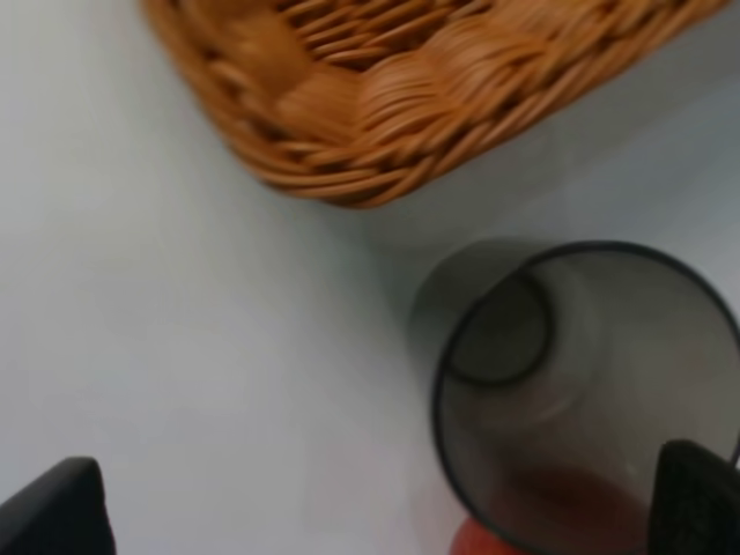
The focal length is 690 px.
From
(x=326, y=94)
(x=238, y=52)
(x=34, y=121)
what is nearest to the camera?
(x=238, y=52)

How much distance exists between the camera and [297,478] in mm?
249

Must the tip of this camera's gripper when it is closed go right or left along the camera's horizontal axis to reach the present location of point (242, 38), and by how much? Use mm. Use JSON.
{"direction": "left", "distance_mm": 35}

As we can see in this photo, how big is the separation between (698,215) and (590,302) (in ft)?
0.16

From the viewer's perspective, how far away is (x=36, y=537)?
0.299 feet

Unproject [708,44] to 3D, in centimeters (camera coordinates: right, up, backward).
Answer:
(11.5, 8.0, -23.6)

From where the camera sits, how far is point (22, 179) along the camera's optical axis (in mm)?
233

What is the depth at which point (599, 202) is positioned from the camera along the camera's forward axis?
0.24 metres

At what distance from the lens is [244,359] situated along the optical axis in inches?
9.58

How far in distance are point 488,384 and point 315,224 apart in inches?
3.27

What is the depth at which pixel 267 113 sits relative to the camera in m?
0.16

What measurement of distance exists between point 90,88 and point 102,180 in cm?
3.0

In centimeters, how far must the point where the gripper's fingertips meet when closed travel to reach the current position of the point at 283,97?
9.6

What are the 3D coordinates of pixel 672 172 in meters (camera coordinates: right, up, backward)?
(0.105, 0.037, -0.241)

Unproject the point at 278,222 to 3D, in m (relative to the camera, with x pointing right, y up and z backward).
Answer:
(-0.030, 0.020, -0.238)

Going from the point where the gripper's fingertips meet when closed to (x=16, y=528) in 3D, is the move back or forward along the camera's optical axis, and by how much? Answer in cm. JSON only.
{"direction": "back", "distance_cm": 2.9}

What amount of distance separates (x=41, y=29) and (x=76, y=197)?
5.4 cm

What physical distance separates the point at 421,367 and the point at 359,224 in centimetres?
5.5

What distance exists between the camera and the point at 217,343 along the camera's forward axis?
242mm

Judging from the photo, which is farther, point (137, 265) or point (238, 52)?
point (137, 265)

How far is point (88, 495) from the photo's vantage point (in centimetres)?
10.4

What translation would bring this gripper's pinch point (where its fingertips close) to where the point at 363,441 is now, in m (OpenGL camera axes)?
(-0.006, -0.026, -0.129)

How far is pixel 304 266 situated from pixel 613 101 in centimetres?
11.9

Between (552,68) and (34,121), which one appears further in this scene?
(34,121)

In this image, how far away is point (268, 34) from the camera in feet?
0.61

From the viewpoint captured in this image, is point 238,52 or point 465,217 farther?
point 465,217

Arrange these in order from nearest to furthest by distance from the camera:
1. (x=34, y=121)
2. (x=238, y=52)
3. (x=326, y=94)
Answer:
(x=238, y=52) → (x=326, y=94) → (x=34, y=121)
